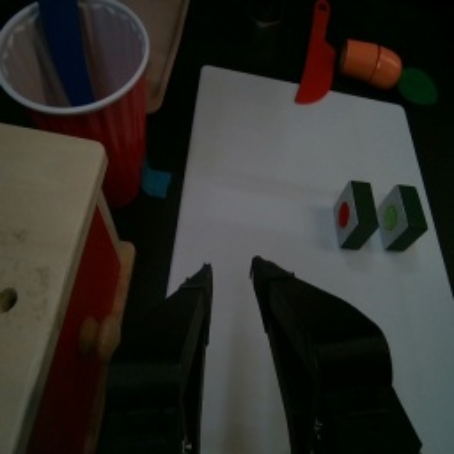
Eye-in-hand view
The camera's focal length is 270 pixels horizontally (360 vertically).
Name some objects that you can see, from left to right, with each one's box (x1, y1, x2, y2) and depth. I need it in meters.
1. red plastic cup: [0, 0, 149, 207], 0.215 m
2. wooden box with drawer: [0, 124, 135, 454], 0.127 m
3. blue plastic utensil: [39, 0, 94, 106], 0.192 m
4. brown tray: [121, 0, 190, 114], 0.356 m
5. blue tape piece: [142, 165, 172, 199], 0.265 m
6. white board: [168, 67, 454, 454], 0.281 m
7. red toy knife: [294, 0, 335, 103], 0.352 m
8. orange toy cup: [339, 39, 403, 89], 0.329 m
9. green block: [378, 184, 427, 252], 0.237 m
10. green round object: [383, 204, 397, 231], 0.252 m
11. green round object: [397, 67, 438, 105], 0.343 m

